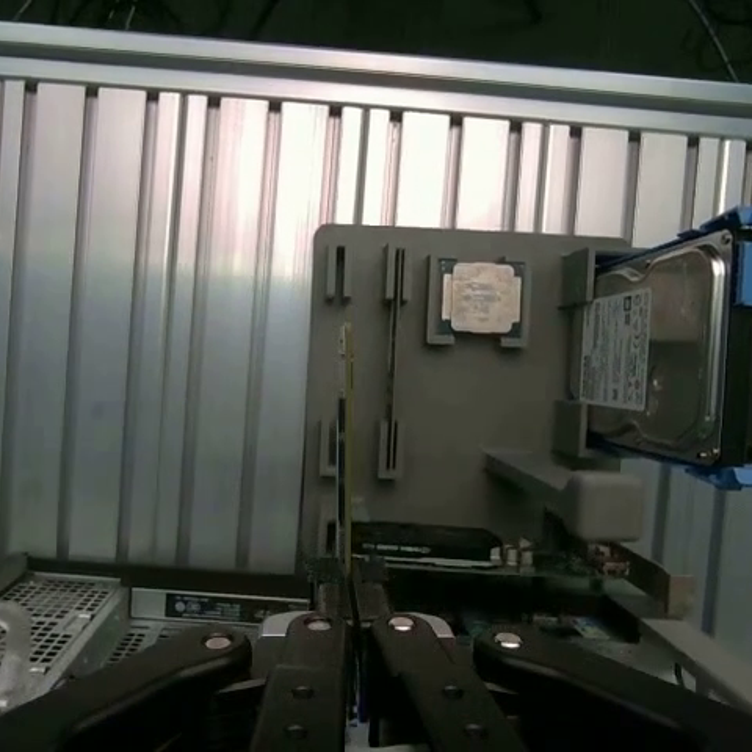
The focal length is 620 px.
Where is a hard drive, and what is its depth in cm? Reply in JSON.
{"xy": [672, 368], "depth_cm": 28.1}
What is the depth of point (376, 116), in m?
0.403
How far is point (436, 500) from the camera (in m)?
0.395
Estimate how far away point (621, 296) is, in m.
0.330
